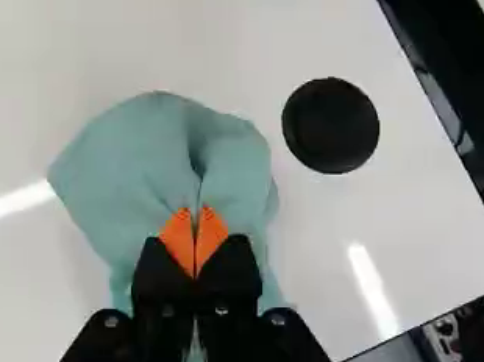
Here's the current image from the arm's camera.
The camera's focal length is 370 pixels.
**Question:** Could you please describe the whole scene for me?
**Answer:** A gripper with orange fingertips is positioned at a crumpled, pale teal cloth on a glossy white surface. A round black object lies near the cloth, and bright reflections of light show on the surface. Dark areas are visible beyond the edges of the surface.

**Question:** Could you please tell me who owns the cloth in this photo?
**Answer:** I can't tell who owns the cloth from a photo.

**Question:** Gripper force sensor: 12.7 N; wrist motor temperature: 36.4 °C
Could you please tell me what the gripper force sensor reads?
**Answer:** It reads 12.7 N.

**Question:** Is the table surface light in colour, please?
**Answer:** Yes, the table surface is light in colour.

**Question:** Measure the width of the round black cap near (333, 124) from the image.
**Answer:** 3.5 in

